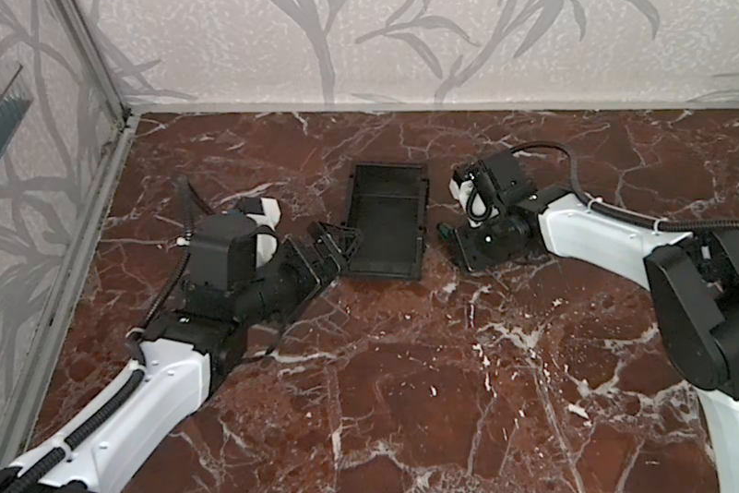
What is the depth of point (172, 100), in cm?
127.0
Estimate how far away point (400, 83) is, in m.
1.238
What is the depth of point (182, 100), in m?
1.269
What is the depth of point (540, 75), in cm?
123.2
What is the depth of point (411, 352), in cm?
94.0
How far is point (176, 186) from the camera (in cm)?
113.0
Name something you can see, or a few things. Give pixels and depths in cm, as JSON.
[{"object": "black rectangular plastic bin", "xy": [356, 247], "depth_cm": 80.4}]
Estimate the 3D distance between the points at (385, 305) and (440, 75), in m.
0.448
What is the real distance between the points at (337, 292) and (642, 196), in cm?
52.2
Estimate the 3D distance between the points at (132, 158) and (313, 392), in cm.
54.0
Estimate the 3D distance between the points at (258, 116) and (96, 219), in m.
0.319
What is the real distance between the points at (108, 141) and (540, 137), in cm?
78.6
